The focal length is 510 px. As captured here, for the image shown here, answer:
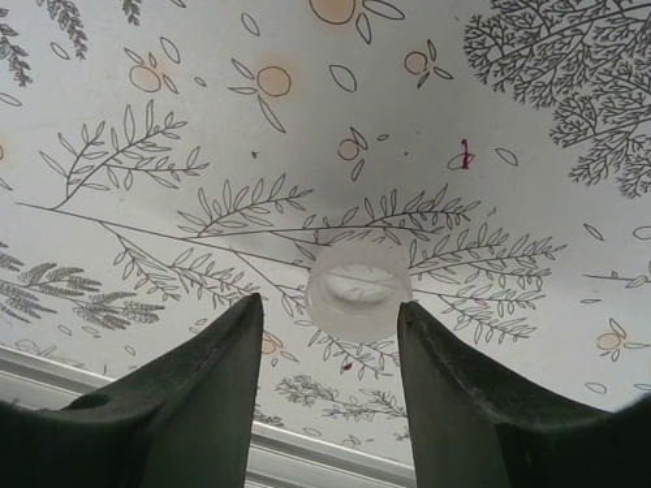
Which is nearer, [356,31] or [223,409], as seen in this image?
[223,409]

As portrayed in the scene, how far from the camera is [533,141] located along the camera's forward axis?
0.13 meters

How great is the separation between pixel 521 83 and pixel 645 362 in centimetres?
11.3

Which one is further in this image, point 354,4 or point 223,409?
point 354,4

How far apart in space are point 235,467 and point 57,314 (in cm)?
11.6

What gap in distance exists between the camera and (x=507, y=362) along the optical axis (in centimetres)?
17.9

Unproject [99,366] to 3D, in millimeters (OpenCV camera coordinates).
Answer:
(-89, 48, 203)

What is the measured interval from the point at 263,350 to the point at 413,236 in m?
0.07

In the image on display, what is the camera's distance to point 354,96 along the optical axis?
131mm

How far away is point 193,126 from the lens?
0.460ft

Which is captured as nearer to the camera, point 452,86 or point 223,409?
point 223,409

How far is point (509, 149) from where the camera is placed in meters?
0.13

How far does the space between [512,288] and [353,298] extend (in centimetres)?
5.1

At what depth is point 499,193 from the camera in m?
0.14

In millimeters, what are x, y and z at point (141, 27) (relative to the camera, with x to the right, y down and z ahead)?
(-45, -53, 127)

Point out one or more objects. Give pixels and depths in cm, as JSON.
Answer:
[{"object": "floral counter", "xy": [568, 91], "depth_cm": 12.4}, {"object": "small round whitish cap", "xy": [360, 293], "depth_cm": 16.7}]

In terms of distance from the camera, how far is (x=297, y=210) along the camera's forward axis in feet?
0.50

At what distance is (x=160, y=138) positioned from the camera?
0.14 meters
